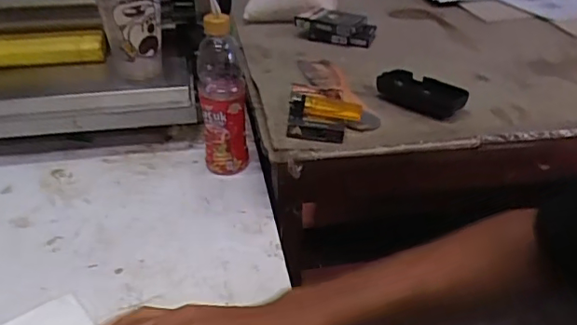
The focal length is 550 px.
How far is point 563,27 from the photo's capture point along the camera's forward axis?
36.08 inches

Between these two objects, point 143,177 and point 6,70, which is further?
point 6,70

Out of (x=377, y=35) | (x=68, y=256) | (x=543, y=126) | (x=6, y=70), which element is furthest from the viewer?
(x=377, y=35)

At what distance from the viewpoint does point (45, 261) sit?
0.576 meters

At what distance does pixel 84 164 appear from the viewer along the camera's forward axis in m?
0.758

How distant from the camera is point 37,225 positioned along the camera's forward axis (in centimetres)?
63.4

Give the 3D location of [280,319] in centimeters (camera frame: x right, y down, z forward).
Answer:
(-0.6, 11.4, 39.5)

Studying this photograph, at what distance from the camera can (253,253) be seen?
22.97 inches

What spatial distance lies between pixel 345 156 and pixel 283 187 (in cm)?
7.9

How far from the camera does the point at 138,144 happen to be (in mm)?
794

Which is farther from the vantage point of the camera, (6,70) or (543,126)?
(6,70)

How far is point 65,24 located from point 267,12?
1.215 ft

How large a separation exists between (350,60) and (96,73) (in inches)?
14.79

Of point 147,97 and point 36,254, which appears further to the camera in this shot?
point 147,97

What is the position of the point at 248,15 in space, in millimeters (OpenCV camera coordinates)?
(-75, -273, 1036)

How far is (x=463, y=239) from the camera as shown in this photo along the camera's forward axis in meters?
0.448

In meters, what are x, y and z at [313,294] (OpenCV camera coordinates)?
(0.019, 0.102, 0.419)

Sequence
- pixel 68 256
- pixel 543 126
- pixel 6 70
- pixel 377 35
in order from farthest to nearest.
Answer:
pixel 377 35 > pixel 6 70 > pixel 543 126 > pixel 68 256

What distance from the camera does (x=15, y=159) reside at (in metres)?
0.770

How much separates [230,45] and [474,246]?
0.384m

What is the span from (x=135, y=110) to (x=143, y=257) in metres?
0.236

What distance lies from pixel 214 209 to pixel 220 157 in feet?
0.280

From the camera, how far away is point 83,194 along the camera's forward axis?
2.264 ft
